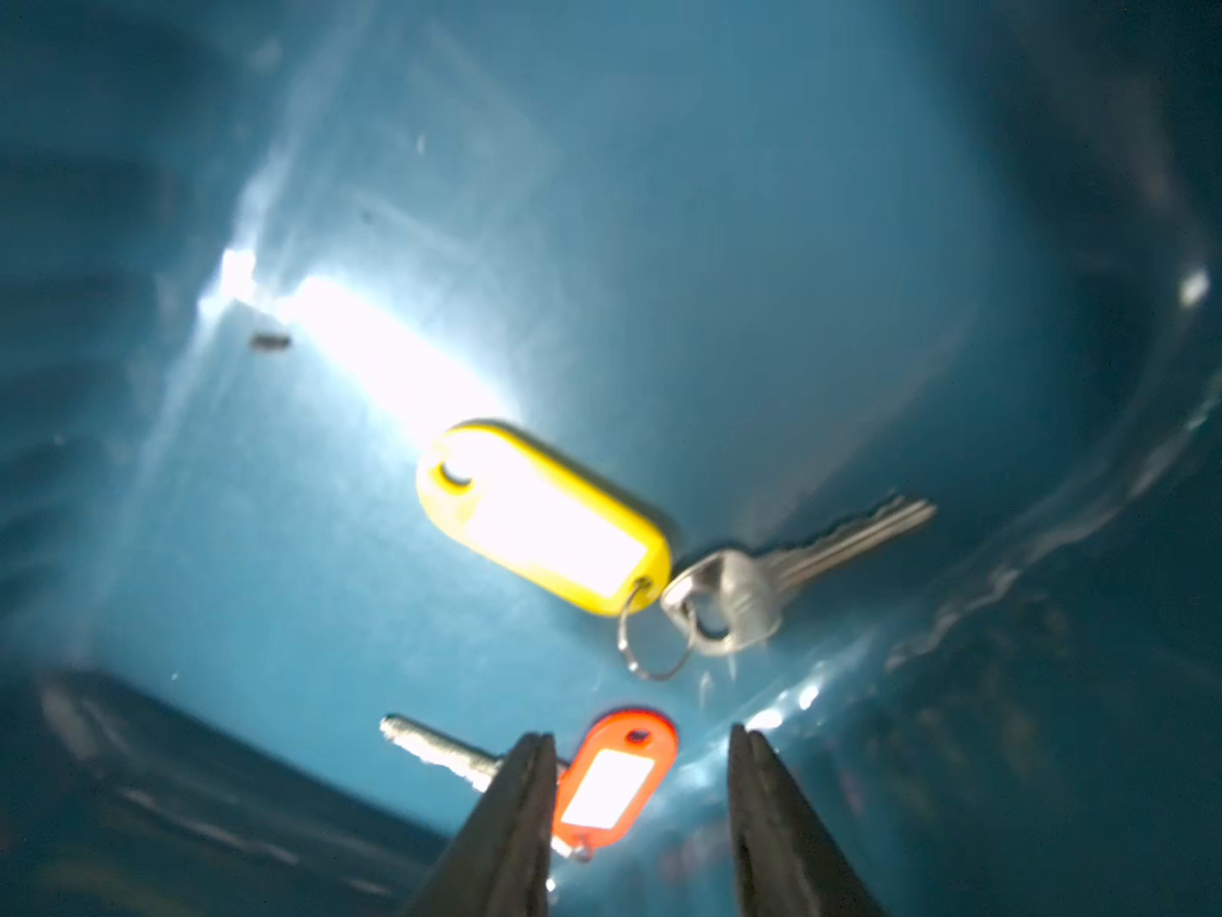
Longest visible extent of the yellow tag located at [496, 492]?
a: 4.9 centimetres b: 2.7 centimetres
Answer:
a
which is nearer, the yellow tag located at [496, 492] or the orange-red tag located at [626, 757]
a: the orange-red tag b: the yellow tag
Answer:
b
